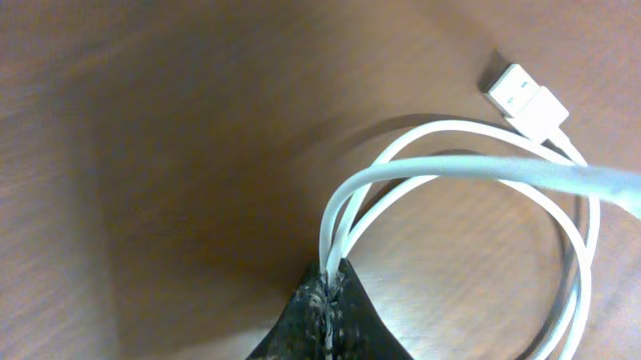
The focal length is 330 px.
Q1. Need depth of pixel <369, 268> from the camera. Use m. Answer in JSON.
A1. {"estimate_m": 0.102}

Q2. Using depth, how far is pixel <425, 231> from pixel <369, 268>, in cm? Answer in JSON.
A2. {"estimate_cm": 2.2}

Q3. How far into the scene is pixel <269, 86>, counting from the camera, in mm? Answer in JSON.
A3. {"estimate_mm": 90}

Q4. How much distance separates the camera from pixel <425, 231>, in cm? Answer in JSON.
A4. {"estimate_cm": 10.6}

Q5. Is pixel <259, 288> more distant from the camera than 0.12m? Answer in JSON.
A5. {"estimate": false}

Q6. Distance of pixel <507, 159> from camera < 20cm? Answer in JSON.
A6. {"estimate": true}

